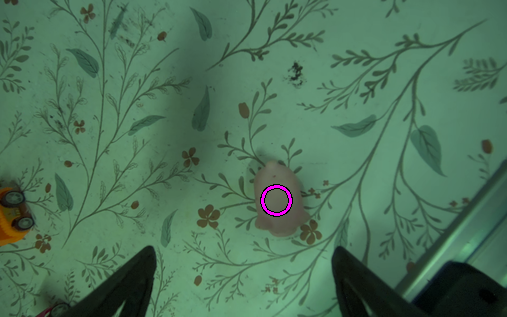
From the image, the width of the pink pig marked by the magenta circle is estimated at 0.029 meters.
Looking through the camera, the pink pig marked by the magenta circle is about 0.107 meters away.
